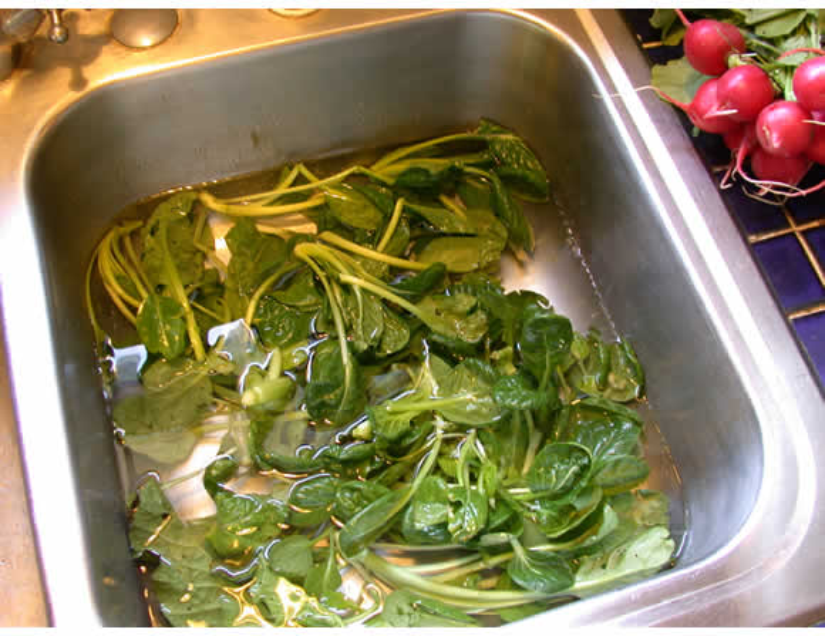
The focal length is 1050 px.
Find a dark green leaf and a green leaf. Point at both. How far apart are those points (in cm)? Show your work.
Dark green leaf: at (174, 242), depth ≈ 66.6 cm
Green leaf: at (179, 564), depth ≈ 58.8 cm
Difference in the image plane ≈ 18.7 cm
Depth difference = 66.6 − 58.8 = 7.8 cm
Distance = √(difference in the image plane² + depth difference²) = √(18.7² + 7.8²) = 20.3 cm
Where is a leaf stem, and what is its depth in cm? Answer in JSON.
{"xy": [181, 295], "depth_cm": 64.3}
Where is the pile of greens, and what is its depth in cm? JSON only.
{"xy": [377, 403], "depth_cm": 64.0}
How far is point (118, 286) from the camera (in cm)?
65.1
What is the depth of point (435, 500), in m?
0.574
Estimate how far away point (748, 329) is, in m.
0.581
